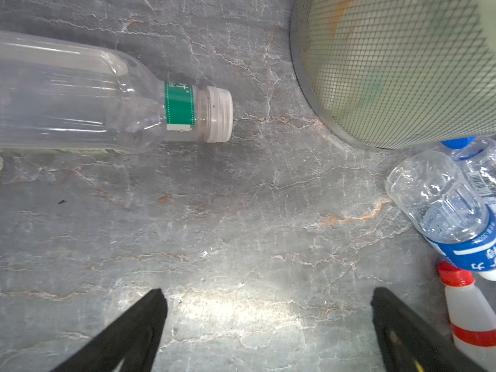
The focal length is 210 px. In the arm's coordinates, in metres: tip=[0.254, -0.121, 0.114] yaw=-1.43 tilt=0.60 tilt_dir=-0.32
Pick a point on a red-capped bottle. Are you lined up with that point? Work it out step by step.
Red-capped bottle: at (480, 336)
Where the gripper would land, going straight down: (228, 249)
Error right in the picture: about 0.269 m
Error up in the picture: about -0.097 m
Picture right, in the arm's axes = (cos(yaw), sin(yaw)) = (cos(-1.43), sin(-1.43)) = (0.140, -0.990)
Picture up, in the arm's axes = (-sin(yaw), cos(yaw)) = (0.990, 0.140)
Move = error right * picture right + error up * picture up = 0.269 * (0.140, -0.990) + (-0.097) * (0.990, 0.140) = (-0.058, -0.280) m
Goal = tip + move = (0.254, -0.121) + (-0.058, -0.280) = (0.196, -0.401) m
Length of the move = sqrt((-0.058)^2 + (-0.280)^2) = 0.286 m
Lined up (within 0.02 m)? 0.286 >= 0.02, so no
